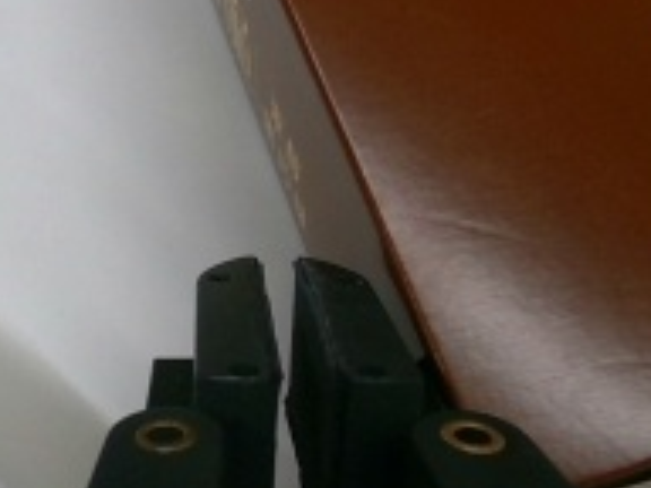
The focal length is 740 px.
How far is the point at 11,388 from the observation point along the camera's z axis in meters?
0.132

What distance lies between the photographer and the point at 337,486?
0.076 m

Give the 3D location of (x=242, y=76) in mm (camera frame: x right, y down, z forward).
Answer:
(-18, -36, 160)

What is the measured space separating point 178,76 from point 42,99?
3.0 centimetres

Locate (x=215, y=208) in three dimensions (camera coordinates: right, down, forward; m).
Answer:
(-0.023, -0.007, 0.150)

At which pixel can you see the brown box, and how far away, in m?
(544,177), 0.092 m

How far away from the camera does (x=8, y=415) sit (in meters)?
0.130

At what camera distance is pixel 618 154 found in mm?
94

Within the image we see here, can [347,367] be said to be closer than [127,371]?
Yes

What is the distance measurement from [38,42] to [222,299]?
0.342 feet

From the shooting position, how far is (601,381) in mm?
83

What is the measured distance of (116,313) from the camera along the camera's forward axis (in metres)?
0.140

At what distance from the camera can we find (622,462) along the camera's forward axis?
0.080 meters

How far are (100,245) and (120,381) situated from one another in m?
0.028

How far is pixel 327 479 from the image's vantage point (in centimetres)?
7.7

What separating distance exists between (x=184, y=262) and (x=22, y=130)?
48 millimetres

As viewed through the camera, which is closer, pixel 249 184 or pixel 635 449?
pixel 635 449

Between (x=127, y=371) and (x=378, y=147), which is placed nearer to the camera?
(x=378, y=147)
